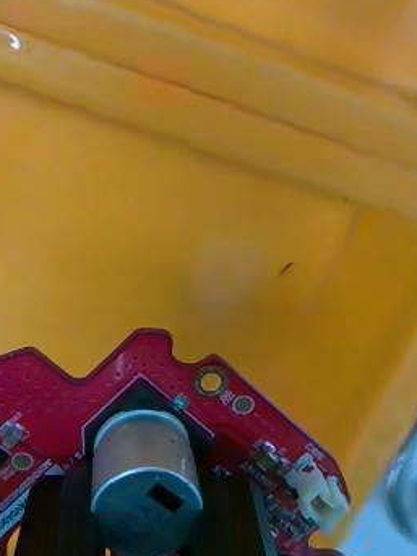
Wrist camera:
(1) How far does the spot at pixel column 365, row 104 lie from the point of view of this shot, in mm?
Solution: around 184 millimeters
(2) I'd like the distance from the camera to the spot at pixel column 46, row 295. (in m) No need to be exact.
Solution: around 0.27 meters
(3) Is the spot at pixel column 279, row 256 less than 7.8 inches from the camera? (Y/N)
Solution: N
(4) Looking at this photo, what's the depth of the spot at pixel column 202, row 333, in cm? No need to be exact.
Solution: around 28 centimeters
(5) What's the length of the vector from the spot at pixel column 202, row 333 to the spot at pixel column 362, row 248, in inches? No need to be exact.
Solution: around 3 inches
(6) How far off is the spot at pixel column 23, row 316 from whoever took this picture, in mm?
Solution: around 268 millimeters
